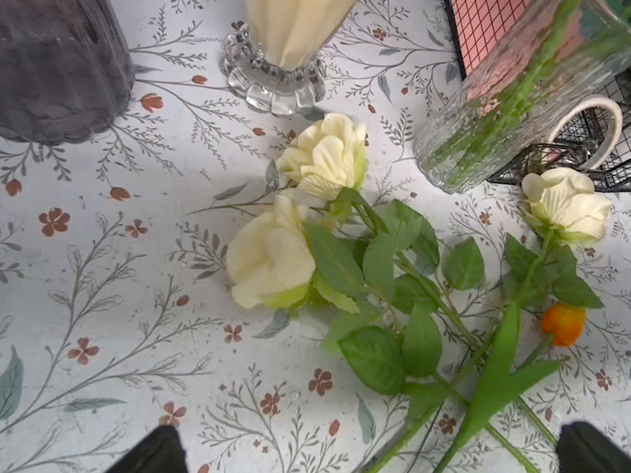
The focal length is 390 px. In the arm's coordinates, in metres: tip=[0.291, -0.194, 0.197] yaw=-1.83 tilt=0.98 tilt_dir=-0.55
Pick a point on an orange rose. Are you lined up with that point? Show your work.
Orange rose: at (563, 319)
Spot straight below the gripper: (259, 431)
Error right in the picture ≈ 0.241 m
Error up in the picture ≈ 0.077 m
Picture right, in the arm's axes = (cos(yaw), sin(yaw)) = (cos(-1.83), sin(-1.83)) = (-0.256, -0.967)
Picture up, in the arm's axes = (-sin(yaw), cos(yaw)) = (0.967, -0.256)
Move = error right × picture right + error up × picture up = 0.241 × (-0.256, -0.967) + 0.077 × (0.967, -0.256) = (0.013, -0.253) m
Goal = tip + move = (0.291, -0.194) + (0.013, -0.253) = (0.304, -0.447) m
Length of the move = √(0.013² + (-0.253)²) = 0.253 m
Lined up (within 0.02 m)? 0.253 ≥ 0.02, so no
